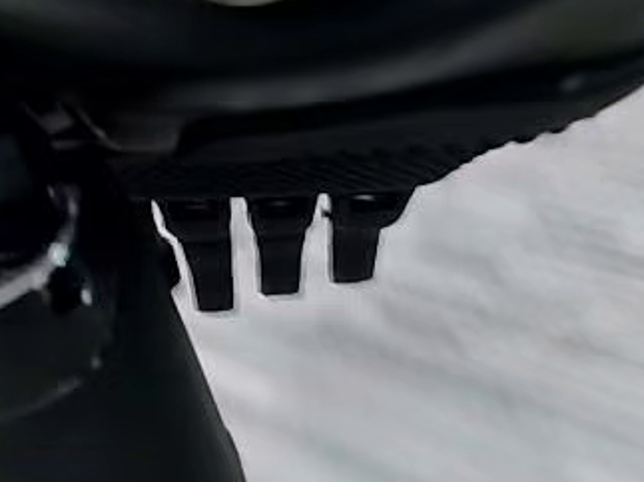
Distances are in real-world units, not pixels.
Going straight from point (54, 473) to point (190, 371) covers 2cm.
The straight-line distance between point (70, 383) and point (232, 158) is 3cm.
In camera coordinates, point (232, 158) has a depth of 7cm.
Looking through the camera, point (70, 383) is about 6cm away.
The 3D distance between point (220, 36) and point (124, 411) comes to 4cm.
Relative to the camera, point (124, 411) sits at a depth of 7cm.
